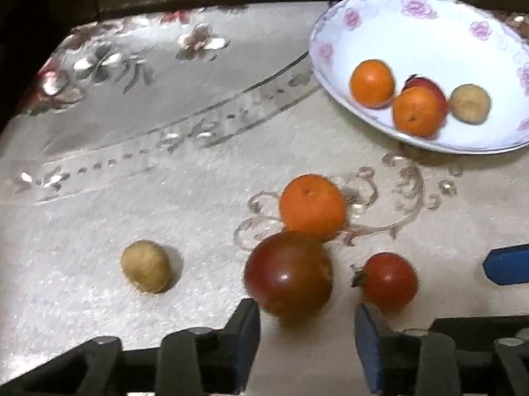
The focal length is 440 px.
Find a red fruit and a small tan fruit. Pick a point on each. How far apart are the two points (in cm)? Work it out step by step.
Red fruit: at (387, 279), depth ≈ 20.3 cm
Small tan fruit: at (145, 266), depth ≈ 19.7 cm
Gap in the image plane ≈ 11.5 cm
Depth gap = 20.3 - 19.7 = 0.6 cm
Distance = sqrt(gap in the image plane^2 + depth gap^2) = sqrt(11.5^2 + 0.6^2) = 11.5 cm
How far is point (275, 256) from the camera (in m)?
0.191
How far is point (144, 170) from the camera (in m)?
0.254
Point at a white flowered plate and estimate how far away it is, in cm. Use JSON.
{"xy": [439, 38], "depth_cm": 33.2}
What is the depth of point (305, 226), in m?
0.220
